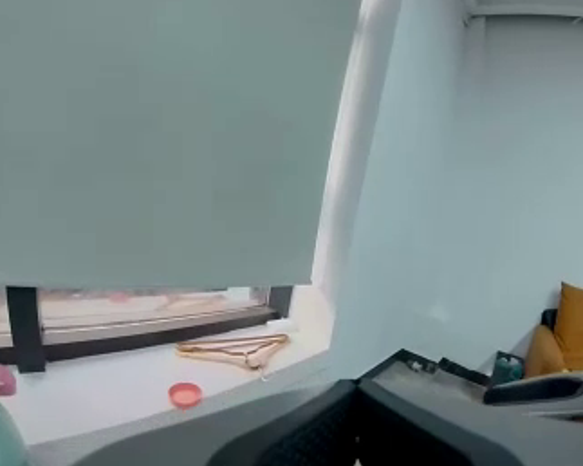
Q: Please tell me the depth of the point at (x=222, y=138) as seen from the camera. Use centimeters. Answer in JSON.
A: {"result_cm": 76.6}
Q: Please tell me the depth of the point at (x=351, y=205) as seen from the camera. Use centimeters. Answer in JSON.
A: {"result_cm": 100.1}
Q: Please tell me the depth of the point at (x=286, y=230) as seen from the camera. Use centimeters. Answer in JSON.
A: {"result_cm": 97.1}
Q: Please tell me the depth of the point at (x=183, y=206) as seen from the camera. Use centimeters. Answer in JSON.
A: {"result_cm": 73.1}
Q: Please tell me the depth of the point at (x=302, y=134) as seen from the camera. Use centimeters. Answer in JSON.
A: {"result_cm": 94.5}
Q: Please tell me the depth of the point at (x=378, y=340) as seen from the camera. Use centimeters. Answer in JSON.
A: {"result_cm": 135.8}
